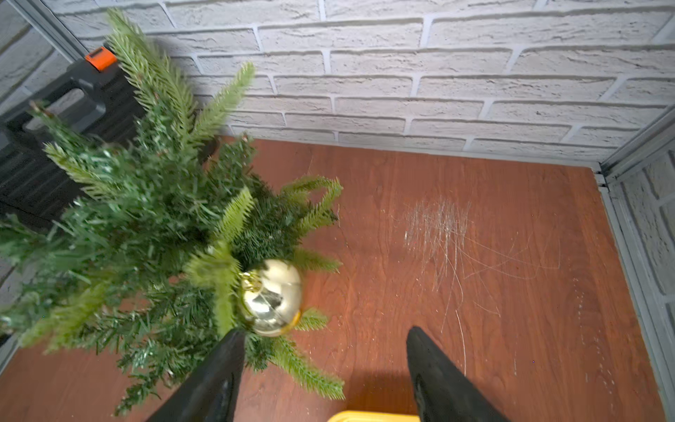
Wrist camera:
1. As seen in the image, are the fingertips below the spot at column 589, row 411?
No.
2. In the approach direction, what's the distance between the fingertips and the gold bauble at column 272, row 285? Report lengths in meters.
0.068 m.
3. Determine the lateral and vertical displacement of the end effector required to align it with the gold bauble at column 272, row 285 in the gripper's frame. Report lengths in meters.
0.040 m left / 0.037 m down.
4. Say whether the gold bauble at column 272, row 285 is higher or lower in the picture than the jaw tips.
Higher.
